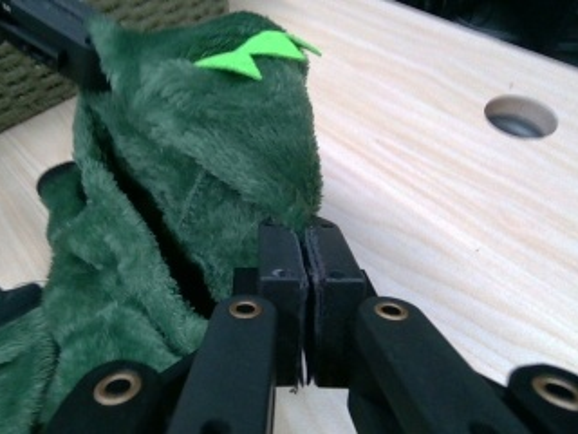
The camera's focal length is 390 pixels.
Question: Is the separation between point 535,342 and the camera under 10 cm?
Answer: nope

